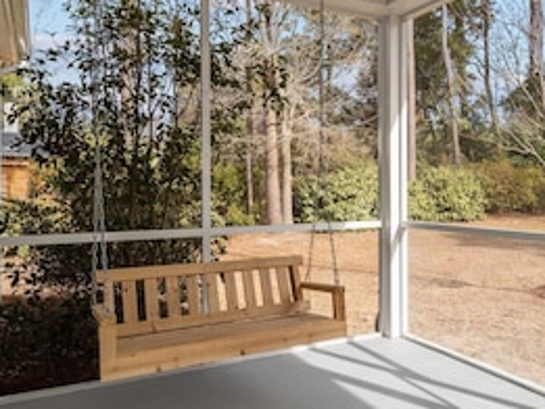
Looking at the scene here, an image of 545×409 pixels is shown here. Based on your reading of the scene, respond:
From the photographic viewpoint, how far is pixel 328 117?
4.76 meters

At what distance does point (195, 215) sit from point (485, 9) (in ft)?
8.53

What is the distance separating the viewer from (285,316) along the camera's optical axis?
333cm

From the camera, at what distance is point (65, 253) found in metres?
3.88

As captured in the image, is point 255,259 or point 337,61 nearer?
point 255,259

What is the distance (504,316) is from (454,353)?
102 cm

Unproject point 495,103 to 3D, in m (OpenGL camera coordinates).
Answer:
(1.67, 0.75, -4.10)

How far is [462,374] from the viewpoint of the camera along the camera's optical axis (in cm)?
356

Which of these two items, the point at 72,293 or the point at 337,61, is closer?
the point at 72,293

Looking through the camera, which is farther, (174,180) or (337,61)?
(337,61)

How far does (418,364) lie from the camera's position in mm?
3835

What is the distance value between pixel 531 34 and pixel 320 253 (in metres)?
2.33

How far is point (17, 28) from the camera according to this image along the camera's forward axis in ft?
14.6

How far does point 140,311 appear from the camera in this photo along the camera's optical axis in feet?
13.4

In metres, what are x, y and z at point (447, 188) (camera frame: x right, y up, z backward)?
(1.37, 0.12, -4.33)

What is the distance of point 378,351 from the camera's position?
165 inches

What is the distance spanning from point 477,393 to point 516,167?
1558 millimetres

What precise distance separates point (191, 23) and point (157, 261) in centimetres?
157

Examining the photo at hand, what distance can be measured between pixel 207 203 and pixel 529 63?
8.14 feet

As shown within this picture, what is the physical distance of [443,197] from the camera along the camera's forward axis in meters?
4.36

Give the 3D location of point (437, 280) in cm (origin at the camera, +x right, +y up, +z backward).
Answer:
(149, -68, -504)
